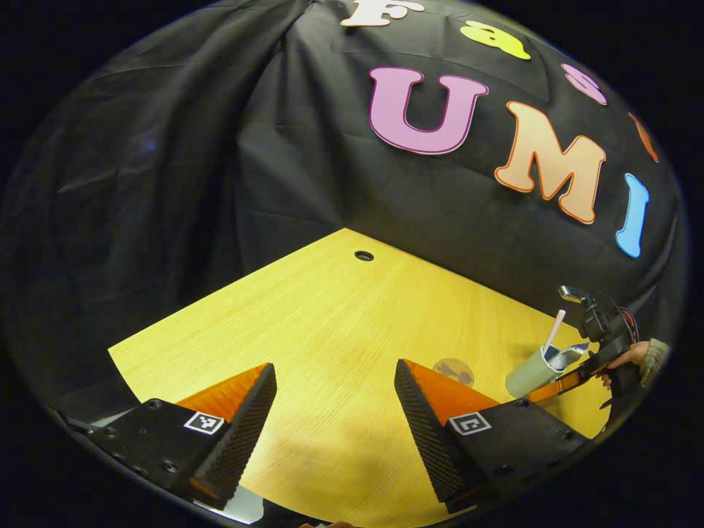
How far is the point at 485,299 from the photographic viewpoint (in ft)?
1.95

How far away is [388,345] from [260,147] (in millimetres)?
723

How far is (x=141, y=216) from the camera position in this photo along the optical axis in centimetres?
42.6

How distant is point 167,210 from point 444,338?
0.80m

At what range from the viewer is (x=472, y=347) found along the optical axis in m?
0.43

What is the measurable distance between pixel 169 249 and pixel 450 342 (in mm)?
798

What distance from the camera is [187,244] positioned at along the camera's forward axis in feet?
2.01

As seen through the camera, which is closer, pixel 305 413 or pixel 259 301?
pixel 305 413

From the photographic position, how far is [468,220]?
0.59 m

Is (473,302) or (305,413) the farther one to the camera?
(473,302)

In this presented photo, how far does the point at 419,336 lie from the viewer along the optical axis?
16.87 inches

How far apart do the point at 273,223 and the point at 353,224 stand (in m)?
0.27

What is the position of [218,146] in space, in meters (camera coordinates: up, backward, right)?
(0.435, -0.574, -0.421)

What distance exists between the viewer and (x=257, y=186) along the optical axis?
70.7 cm

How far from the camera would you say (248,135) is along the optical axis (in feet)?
1.98

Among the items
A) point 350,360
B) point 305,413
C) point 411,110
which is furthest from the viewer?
point 411,110

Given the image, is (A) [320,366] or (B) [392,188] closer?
(A) [320,366]

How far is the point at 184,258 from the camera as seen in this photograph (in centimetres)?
61.4

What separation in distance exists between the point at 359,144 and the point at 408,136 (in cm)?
14.5

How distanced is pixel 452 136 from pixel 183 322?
2.470 ft

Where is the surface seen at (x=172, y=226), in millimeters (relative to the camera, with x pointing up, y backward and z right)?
(130, -539, -527)

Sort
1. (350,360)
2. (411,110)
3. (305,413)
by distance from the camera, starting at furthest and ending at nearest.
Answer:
1. (411,110)
2. (350,360)
3. (305,413)

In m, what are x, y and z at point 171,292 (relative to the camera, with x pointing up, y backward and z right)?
(-0.100, -0.589, -0.581)
